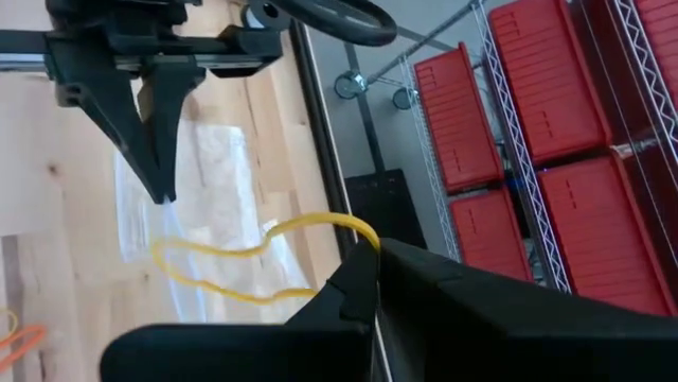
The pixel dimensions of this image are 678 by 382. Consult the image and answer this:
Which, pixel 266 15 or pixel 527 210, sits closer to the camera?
pixel 266 15

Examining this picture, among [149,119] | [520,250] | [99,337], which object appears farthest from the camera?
[520,250]

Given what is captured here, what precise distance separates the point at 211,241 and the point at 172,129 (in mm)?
228

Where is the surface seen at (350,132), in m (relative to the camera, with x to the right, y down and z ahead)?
(0.045, -0.293, 1.656)

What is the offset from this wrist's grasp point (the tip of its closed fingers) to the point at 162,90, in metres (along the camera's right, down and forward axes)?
(-0.110, -0.075, 0.080)

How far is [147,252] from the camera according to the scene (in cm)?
35.5

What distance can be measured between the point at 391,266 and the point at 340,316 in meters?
0.029

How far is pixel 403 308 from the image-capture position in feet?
0.248

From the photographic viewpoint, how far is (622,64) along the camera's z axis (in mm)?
935

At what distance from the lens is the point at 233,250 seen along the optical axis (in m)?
0.411

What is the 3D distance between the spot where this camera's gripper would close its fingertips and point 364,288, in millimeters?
39

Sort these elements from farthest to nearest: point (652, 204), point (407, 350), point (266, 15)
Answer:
point (652, 204), point (266, 15), point (407, 350)

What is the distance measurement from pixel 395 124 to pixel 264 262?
5.219 ft

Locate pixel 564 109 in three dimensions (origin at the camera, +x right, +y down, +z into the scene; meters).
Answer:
(0.690, -0.256, 1.049)

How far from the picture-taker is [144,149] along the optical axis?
7.47 inches

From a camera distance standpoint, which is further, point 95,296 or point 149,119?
point 95,296

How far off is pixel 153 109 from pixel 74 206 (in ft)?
0.696

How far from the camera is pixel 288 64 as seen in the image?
551 millimetres

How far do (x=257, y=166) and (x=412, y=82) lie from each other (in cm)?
115.8

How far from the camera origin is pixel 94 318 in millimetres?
314

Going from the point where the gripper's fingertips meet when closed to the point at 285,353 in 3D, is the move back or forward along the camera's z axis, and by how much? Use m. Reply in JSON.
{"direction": "back", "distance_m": 0.075}

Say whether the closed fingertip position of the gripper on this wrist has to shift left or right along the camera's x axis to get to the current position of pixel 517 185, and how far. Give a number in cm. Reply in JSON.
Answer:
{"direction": "right", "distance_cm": 55.9}

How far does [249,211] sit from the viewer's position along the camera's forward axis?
1.443 ft

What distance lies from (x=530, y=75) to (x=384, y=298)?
4.063ft

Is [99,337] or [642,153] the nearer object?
[99,337]

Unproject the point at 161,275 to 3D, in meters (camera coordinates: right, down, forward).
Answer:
(-0.188, 0.086, 0.358)

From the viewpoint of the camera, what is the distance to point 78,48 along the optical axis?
0.166m
